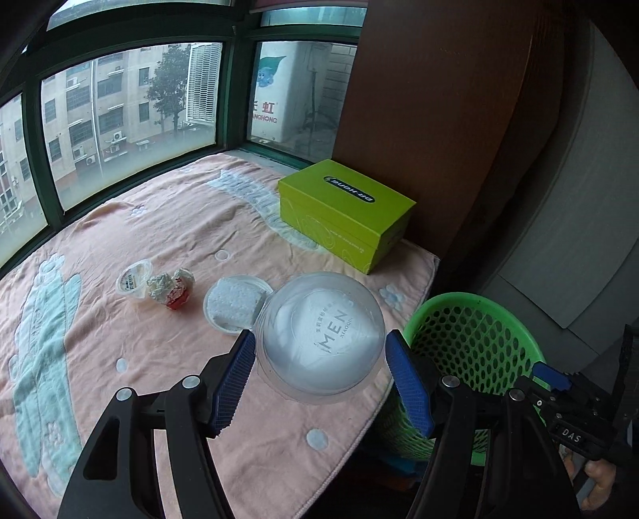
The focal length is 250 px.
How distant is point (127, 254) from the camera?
0.341 m

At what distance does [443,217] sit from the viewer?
41.7 cm

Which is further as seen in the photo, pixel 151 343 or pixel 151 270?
pixel 151 270

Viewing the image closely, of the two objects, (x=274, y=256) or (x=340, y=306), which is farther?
(x=274, y=256)

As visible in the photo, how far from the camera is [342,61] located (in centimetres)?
84.2

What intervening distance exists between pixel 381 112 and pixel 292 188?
22.0cm

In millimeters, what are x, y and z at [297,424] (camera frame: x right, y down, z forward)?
(-22, 161, 223)

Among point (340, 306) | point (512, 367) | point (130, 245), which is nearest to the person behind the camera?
point (340, 306)

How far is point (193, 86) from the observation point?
512mm

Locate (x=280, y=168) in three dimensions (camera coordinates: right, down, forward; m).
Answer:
(-0.112, -0.300, 0.663)

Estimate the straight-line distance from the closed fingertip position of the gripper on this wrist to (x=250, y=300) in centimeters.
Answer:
17.8

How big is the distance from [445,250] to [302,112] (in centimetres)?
85.5

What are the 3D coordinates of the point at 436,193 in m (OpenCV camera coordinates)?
(0.217, -0.145, 0.401)

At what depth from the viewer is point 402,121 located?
1.183ft

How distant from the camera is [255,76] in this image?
0.606 meters

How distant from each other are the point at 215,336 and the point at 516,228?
30.51 inches

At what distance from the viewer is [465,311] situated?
0.357m

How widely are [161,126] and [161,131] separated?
0.017m

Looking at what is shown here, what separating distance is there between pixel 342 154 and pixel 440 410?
493 millimetres

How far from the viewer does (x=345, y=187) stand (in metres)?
0.407

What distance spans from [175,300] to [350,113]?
0.441 m

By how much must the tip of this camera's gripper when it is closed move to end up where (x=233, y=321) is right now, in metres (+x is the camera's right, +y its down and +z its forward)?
(-0.102, 0.025, 0.146)

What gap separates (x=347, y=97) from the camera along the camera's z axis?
1.266 feet

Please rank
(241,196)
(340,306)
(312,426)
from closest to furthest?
(340,306)
(312,426)
(241,196)

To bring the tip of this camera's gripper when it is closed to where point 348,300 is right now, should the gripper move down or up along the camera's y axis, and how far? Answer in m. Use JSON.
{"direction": "up", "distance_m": 0.022}

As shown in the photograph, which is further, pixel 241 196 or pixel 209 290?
pixel 241 196

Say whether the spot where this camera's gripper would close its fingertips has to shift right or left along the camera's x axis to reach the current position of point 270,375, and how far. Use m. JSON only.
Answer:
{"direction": "left", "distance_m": 0.024}
